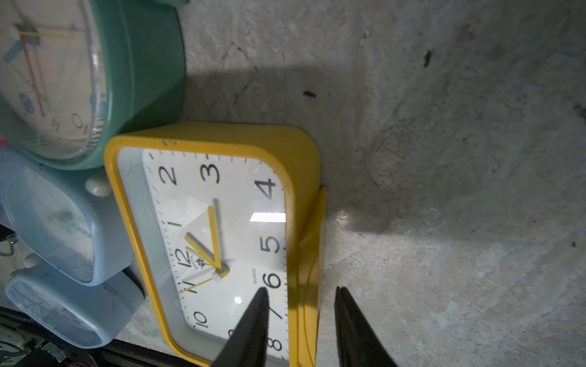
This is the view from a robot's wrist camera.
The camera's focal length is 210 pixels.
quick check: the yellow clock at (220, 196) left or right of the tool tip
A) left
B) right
A) left

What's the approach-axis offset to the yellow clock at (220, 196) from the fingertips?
1.3 cm

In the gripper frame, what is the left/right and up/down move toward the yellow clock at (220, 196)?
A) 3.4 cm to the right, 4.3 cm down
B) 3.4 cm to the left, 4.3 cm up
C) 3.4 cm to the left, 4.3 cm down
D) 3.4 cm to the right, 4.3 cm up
B) 3.4 cm to the left, 4.3 cm up

